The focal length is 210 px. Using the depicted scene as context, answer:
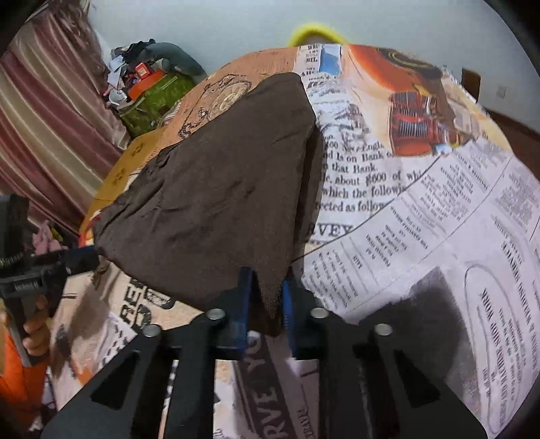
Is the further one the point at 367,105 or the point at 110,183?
the point at 110,183

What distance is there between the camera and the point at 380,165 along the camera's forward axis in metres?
0.129

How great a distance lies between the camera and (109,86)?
3.665ft

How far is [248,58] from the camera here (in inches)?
19.28

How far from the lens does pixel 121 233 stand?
0.183m

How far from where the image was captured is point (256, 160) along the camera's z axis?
0.509 ft

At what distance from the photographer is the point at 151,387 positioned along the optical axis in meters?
0.043

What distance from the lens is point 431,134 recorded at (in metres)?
0.117

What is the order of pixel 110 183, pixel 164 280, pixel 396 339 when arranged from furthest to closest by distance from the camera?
pixel 110 183, pixel 164 280, pixel 396 339

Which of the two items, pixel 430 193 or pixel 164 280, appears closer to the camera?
pixel 430 193

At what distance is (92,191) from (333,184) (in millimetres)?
1751

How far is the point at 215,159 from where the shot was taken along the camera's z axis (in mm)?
172

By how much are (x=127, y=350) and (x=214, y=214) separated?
110mm

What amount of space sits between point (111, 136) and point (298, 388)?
195.7cm

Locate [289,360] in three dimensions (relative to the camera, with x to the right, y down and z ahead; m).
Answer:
(0.015, 0.079, 0.101)

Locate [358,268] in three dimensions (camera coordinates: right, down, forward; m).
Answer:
(0.052, 0.025, 0.105)

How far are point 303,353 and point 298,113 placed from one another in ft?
0.580

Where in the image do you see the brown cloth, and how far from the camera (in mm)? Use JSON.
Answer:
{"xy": [216, 189], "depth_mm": 158}
